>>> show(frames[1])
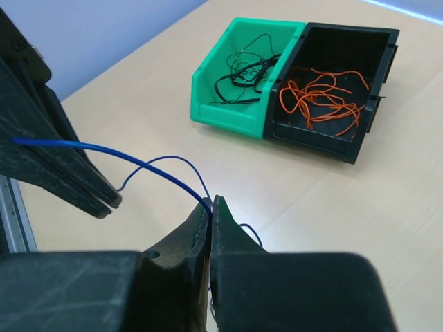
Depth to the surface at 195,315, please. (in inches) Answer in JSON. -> {"estimate_in": 2.6}
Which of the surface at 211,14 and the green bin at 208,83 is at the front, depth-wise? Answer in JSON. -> {"estimate": "green bin at 208,83"}
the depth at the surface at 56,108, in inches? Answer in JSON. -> {"estimate_in": 5.7}
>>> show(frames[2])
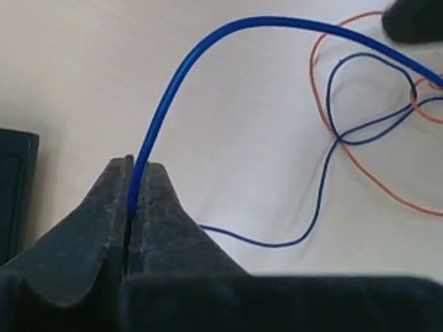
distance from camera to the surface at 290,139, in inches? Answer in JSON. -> {"estimate_in": 13.7}
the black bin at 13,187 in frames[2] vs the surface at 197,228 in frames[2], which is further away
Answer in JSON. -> {"estimate": "black bin at 13,187 in frames[2]"}
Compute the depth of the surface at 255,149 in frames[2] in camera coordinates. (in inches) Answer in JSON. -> {"estimate_in": 13.9}
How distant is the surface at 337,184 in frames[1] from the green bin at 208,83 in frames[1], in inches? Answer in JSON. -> {"estimate_in": 9.1}
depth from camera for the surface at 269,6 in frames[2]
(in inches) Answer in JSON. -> {"estimate_in": 13.9}
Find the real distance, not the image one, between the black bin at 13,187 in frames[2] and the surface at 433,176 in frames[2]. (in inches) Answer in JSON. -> {"estimate_in": 9.8}
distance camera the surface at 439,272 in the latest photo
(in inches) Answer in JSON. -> {"estimate_in": 13.1}
